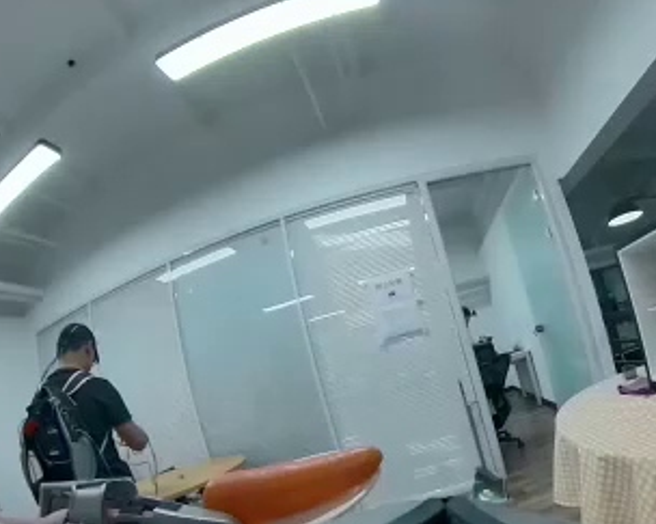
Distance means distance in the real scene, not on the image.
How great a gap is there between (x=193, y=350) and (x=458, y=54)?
125.24 inches

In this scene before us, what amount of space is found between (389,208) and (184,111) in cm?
210.3

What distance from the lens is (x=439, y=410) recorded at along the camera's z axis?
1937 millimetres

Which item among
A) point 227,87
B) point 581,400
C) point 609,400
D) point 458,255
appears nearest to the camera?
point 609,400

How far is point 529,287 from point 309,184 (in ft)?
7.001

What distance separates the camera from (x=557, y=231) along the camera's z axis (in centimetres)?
197.8

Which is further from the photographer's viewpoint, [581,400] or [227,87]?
[227,87]

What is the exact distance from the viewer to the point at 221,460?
216.5cm

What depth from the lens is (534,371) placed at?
10.343 ft

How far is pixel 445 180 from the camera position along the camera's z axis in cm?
235.3

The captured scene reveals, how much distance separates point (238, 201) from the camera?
276.5 cm

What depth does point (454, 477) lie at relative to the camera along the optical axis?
177.6cm

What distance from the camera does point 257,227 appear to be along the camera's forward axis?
8.695 ft

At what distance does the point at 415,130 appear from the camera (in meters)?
2.485

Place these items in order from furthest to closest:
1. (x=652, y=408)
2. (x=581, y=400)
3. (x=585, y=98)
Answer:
(x=585, y=98) > (x=581, y=400) > (x=652, y=408)

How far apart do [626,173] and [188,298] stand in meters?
4.209

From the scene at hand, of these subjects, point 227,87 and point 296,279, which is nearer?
point 296,279

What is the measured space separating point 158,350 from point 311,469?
285.3 centimetres

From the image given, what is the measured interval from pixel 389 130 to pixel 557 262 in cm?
162.5

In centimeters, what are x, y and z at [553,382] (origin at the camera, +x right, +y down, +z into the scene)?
(210.4, 109.7, 244.5)

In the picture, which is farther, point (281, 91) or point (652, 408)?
point (281, 91)

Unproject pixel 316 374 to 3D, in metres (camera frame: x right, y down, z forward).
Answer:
(-0.109, 0.762, 2.246)

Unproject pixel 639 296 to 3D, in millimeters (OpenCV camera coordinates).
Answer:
(841, 46, 634)
